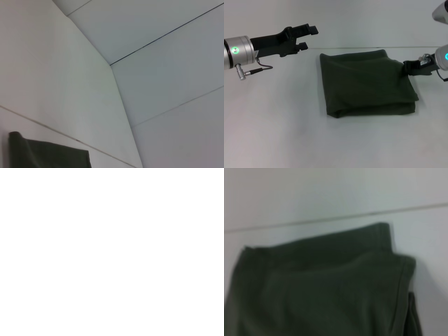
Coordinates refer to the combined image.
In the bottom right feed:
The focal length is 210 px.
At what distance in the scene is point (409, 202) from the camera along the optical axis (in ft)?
0.988

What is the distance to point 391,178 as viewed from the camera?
1.095 feet

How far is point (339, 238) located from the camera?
31.7 centimetres

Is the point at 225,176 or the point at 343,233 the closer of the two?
the point at 343,233

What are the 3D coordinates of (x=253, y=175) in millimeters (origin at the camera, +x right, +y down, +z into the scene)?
(-193, -177, 491)

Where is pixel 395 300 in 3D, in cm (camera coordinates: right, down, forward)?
(6.7, 5.6, 25.0)

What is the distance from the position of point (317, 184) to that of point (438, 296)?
0.909ft

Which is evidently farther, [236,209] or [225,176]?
[225,176]

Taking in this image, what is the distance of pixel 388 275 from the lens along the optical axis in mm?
265

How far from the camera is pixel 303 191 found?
1.307 ft

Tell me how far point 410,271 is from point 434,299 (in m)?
0.041

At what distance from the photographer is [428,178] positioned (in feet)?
1.011

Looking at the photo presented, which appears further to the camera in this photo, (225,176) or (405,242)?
(225,176)

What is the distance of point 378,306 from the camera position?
9.96 inches

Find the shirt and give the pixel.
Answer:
(322, 290)

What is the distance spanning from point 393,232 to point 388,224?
17 millimetres

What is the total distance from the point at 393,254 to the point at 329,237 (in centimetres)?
10.1

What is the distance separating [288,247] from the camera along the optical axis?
348 millimetres
